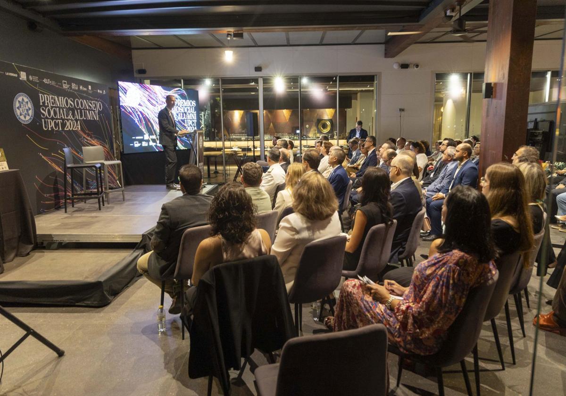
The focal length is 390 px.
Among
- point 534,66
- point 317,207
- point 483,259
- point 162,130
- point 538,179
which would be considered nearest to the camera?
point 483,259

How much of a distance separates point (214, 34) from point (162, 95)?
191 centimetres

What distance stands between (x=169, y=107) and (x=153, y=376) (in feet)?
19.6

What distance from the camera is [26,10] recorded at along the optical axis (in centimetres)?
586

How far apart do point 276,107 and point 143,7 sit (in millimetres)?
5222

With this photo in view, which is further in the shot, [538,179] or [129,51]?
[129,51]

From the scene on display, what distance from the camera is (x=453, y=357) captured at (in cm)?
174

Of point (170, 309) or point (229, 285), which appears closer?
point (229, 285)

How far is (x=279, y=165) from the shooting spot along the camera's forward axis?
5.39 metres

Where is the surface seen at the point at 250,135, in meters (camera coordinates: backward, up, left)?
(-9.89, 1.60, 0.84)

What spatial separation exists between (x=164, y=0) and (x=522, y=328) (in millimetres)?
6034

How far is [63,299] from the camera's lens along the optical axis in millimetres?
3486

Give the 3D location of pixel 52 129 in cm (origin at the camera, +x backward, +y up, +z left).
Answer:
(-626, 110, 374)

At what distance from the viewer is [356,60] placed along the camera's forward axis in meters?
10.3

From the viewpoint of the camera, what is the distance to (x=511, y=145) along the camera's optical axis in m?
4.45

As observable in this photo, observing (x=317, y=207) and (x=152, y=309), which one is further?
(x=152, y=309)

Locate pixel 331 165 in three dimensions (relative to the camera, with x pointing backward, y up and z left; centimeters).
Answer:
(-570, 48, -72)

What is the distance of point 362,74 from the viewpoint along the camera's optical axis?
10.3m

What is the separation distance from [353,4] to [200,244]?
5.36m

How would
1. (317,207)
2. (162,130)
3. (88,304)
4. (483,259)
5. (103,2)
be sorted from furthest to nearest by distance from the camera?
(162,130)
(103,2)
(88,304)
(317,207)
(483,259)

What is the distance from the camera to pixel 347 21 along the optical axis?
22.4ft

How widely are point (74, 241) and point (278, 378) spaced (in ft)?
14.0

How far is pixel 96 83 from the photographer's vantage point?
24.8ft
